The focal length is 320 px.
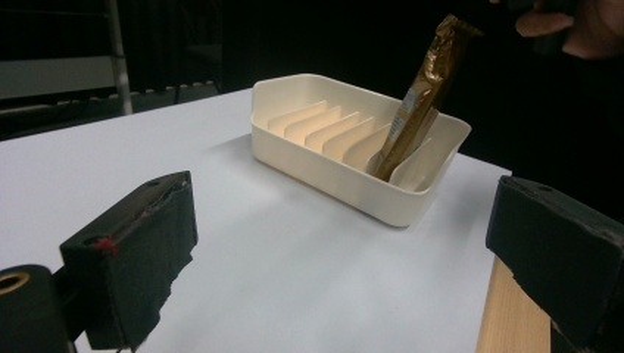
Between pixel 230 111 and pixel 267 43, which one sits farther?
pixel 267 43

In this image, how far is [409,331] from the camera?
0.228m

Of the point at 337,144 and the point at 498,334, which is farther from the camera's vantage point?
the point at 337,144

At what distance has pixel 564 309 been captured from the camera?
0.067 meters

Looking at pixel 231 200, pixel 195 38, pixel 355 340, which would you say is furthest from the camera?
pixel 195 38

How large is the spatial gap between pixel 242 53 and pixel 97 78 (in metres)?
0.737

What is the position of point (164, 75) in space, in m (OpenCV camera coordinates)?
(-1.043, -0.712, 2.237)

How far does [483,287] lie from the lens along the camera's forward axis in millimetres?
276

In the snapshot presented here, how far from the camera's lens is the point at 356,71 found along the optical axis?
0.994m

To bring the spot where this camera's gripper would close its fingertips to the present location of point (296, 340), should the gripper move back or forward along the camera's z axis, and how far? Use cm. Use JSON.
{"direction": "forward", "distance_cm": 9.6}

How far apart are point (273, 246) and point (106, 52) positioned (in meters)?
2.050

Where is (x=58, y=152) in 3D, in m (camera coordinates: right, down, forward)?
(-0.285, -0.028, 0.355)

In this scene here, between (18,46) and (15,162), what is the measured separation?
68.42 inches

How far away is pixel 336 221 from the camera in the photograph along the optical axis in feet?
1.066

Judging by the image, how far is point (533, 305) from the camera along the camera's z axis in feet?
0.911

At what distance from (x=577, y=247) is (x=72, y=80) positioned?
6.081ft

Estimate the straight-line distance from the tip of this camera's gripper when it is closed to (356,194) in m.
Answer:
0.220

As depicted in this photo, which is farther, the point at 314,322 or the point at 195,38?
the point at 195,38

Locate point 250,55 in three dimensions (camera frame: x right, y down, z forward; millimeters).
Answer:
(-259, -513, 1344)

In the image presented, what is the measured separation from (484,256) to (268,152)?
0.255 m

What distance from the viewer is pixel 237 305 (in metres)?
0.225

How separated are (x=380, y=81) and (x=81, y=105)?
181.9cm

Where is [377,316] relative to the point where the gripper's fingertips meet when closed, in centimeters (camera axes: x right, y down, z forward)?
(3.8, 9.6, 12.1)

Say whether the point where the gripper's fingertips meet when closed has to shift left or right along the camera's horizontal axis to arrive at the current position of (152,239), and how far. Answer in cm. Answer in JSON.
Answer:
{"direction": "left", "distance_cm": 4.4}

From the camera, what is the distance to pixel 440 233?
1.096ft

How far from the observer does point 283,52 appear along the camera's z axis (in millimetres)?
1203

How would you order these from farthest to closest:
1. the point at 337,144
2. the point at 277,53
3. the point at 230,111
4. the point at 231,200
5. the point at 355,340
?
the point at 277,53 > the point at 230,111 > the point at 337,144 > the point at 231,200 > the point at 355,340
